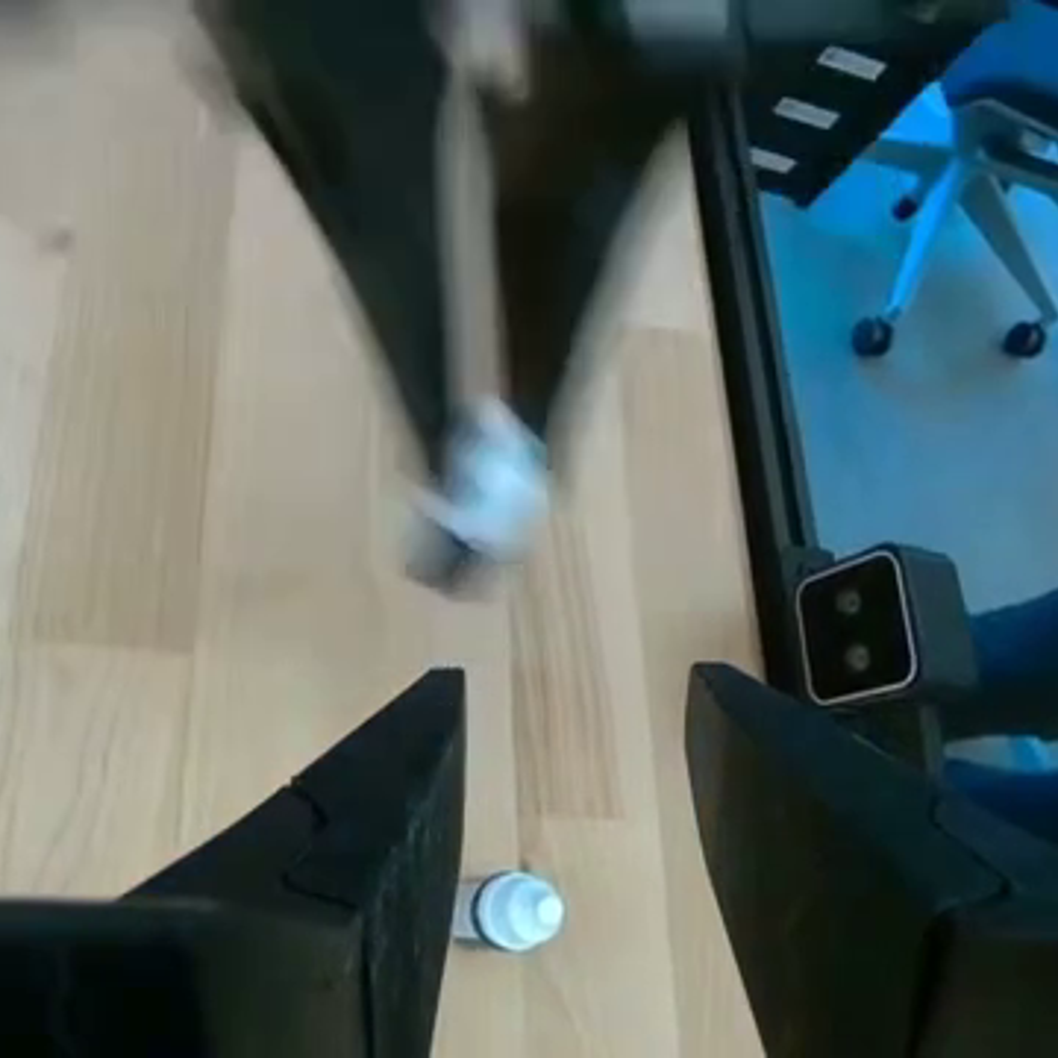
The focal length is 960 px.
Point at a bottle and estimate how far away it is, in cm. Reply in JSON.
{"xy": [506, 906], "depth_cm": 22.9}
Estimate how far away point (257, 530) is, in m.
0.279
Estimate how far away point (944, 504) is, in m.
1.628
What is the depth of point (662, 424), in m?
0.349
